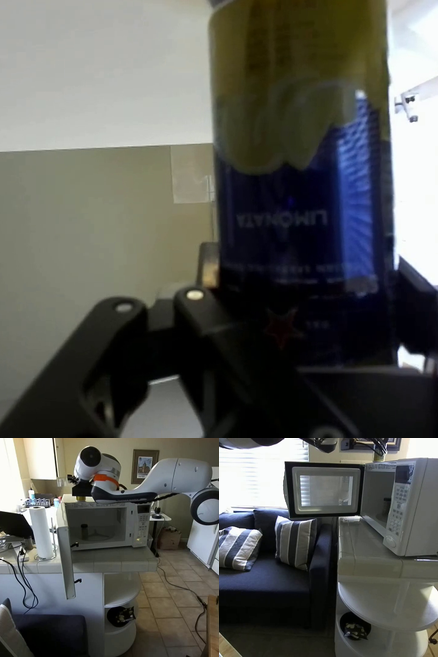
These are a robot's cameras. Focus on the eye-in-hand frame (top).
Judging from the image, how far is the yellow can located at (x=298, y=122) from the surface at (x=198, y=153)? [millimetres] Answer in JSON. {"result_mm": 2340}
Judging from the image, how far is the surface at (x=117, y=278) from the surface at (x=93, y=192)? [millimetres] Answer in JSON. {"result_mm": 452}
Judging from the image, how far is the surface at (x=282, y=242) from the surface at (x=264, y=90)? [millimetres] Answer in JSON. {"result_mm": 43}
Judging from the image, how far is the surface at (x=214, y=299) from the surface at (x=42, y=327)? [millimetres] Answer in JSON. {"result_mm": 2227}
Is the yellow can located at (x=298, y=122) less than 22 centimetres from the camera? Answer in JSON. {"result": true}
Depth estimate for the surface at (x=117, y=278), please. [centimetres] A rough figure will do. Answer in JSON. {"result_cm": 224}
